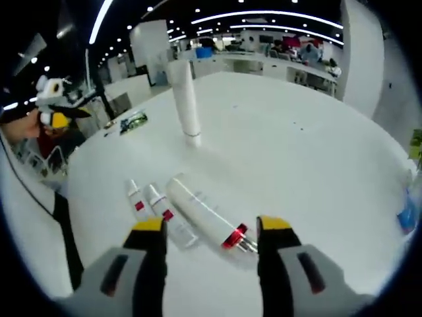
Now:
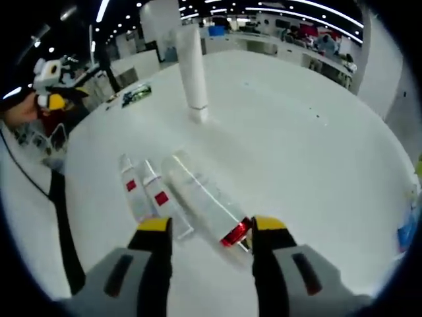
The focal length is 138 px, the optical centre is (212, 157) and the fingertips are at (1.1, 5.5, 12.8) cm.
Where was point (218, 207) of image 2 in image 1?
[217, 218]
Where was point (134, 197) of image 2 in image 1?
[142, 215]
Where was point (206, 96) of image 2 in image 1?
[199, 124]
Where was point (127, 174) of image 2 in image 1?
[134, 197]
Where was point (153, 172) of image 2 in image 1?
[157, 193]
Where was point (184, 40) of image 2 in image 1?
[177, 76]
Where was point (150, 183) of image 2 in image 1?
[156, 203]
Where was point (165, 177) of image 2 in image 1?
[169, 197]
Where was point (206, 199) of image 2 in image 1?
[206, 213]
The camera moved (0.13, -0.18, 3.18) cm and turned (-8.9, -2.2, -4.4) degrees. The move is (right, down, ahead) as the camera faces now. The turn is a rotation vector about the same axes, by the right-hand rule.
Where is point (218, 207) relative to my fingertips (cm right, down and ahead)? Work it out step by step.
Match in image 1: (217, 218)
Lens distortion: too large to triangulate
Estimated depth ≈ 13.3 cm
Right of the camera ≈ 0.6 cm
Down from the camera ≈ 5.1 cm
Offset = (right, down, depth) − fingertips = (0.6, 5.1, 13.3) − (1.1, 5.5, 12.8) = (-0.5, -0.4, 0.5) cm
Between the fingers? maybe
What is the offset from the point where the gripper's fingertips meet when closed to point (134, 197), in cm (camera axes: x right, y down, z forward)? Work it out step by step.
Match in image 1: (142, 215)
Lens distortion: large, but it mostly cancels out here
With the camera's turn undone = (142, 215) rotated by (8.9, 2.2, 4.4) degrees = (148, 185)
Disparity in x = 148 − 134 = 14 px
Pixels from centre = 148 − 212 = -64 px
Depth = (focal length × move right − pixels from centre × move ahead) / disparity = (138 × 0.13 − (-64) × 3.18) / 14 = (17.94 − (-203.52)) / 14 = 221.46 / 14 = 15.8 cm
Right of the camera ≈ -10.4 cm
Down from the camera ≈ 5.4 cm
Offset = (right, down, depth) − fingertips = (-10.4, 5.4, 15.8) − (1.1, 5.5, 12.8) = (-11.5, -0.1, 3.0) cm
Between the fingers? no
